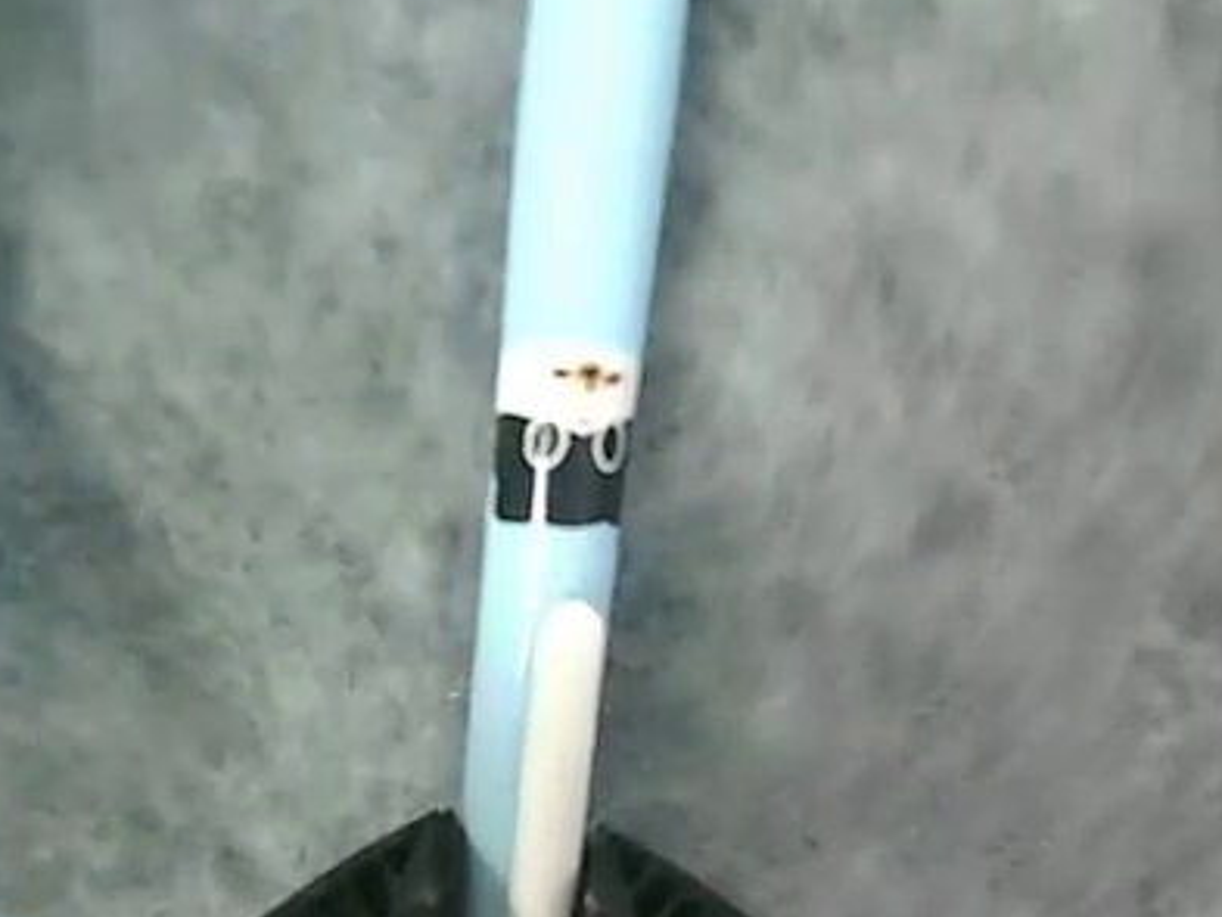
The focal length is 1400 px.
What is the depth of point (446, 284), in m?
0.112
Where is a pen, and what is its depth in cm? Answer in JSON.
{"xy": [583, 209], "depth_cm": 10.1}
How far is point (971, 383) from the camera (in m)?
0.115
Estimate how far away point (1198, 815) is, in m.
0.128
